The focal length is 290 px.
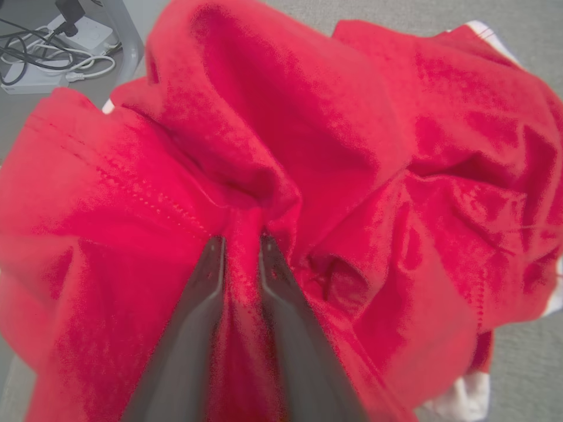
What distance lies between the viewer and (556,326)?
132 millimetres

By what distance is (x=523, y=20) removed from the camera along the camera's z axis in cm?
21.8

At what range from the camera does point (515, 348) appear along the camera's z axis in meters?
0.13

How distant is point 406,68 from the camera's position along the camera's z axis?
13.6 centimetres

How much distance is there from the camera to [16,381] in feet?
0.42

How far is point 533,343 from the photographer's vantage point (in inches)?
5.11

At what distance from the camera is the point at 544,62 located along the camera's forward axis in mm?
196

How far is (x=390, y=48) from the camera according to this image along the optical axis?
5.40 inches

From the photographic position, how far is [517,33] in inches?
8.29
